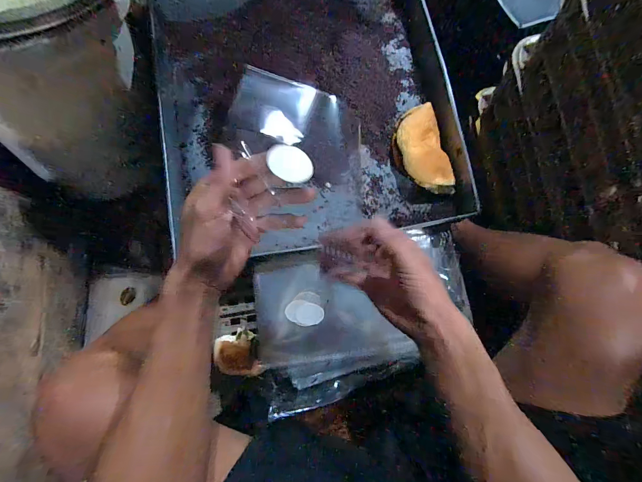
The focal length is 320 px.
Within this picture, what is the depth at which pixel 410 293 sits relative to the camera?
0.30 metres

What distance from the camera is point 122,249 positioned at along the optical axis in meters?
0.62

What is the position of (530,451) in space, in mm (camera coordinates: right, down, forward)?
(177, 177, 269)

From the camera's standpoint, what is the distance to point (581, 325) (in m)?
0.34

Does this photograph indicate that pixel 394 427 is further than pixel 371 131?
No

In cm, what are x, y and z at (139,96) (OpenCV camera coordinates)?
(-31.4, -25.0, 55.2)

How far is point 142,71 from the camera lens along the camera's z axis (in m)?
0.54

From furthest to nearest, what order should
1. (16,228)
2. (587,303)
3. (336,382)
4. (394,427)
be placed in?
(16,228)
(336,382)
(394,427)
(587,303)

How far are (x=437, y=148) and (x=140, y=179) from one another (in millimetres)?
538

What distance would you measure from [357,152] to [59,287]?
0.58 meters

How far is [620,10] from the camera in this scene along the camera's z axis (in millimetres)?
364

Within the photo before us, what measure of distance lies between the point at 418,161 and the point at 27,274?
2.130ft

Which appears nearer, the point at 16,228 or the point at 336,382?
the point at 336,382

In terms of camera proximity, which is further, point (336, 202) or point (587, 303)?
point (336, 202)

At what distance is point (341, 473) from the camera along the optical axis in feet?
1.21

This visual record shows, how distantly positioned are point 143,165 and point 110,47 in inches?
7.56

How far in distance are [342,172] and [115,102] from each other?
0.40 m

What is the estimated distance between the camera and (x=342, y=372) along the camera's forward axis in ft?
1.50

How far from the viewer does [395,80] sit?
56.7 cm

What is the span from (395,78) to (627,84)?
12.51 inches

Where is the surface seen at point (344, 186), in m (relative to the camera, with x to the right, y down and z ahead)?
(0.039, -0.091, 0.535)

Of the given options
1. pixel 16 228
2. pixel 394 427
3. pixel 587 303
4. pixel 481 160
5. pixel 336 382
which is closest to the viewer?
pixel 587 303

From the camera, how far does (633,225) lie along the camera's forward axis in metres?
0.37
